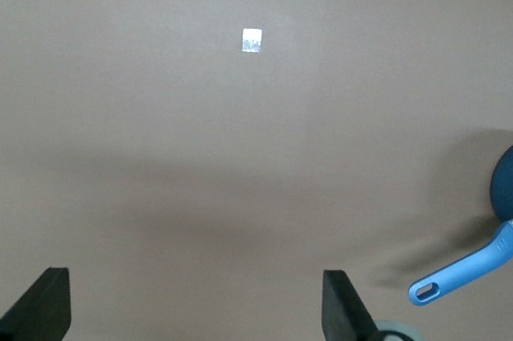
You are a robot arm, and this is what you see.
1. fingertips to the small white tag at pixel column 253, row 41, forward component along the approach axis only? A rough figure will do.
17 inches from the fingertips.
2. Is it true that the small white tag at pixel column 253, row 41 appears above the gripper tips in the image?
Yes.
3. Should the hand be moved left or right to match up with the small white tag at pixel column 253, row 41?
Right, no doubt.
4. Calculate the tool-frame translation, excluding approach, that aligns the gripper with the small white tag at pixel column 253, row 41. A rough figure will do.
Move the gripper 2 inches right and 5 inches up.
